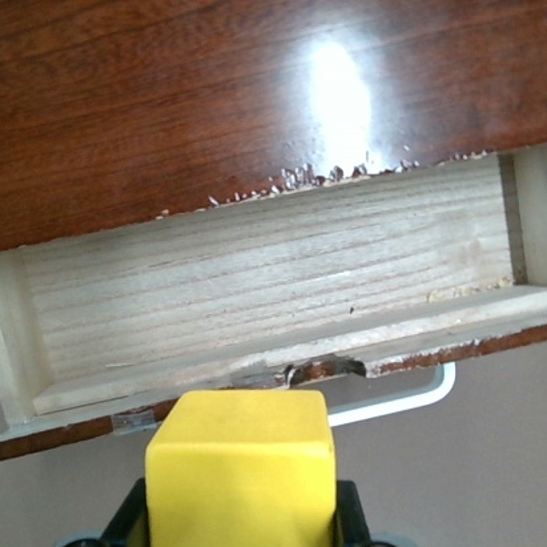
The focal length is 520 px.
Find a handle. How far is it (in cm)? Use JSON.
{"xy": [393, 401], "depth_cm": 34.6}
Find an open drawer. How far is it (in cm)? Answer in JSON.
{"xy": [280, 306], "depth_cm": 31.1}
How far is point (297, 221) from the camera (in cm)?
30.6
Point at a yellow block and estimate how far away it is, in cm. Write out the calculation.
Position in the image: (241, 499)
Edges: (147, 502), (336, 502)
Apparent size = 336 − 147 = 189 px
Physical size ≈ 5.0 cm
Depth = focal length × physical size / apparent size = 520 × 5.0 / 189 = 13.8 cm
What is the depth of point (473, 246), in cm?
31.9
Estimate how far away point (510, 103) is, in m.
0.23
